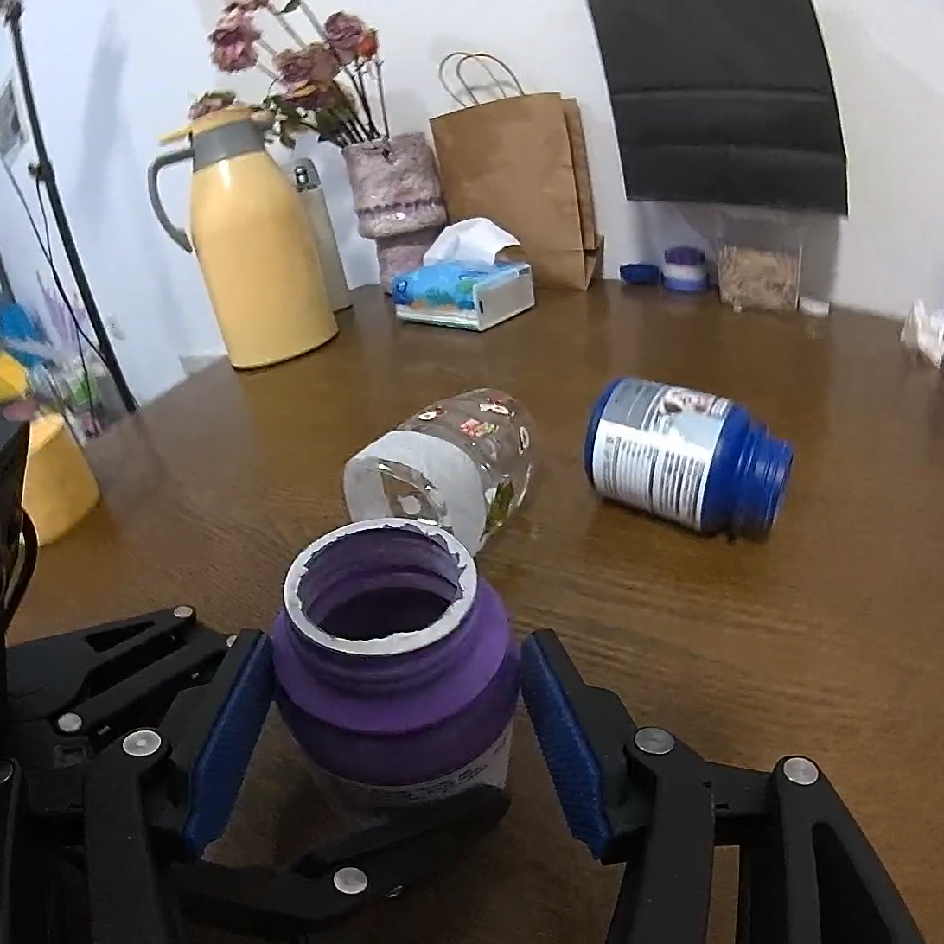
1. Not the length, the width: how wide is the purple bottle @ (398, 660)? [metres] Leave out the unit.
0.052
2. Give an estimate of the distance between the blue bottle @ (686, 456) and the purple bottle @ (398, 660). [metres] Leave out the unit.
0.172
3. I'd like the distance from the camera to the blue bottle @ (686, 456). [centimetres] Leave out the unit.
20.5
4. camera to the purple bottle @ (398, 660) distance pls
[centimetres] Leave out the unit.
9.6
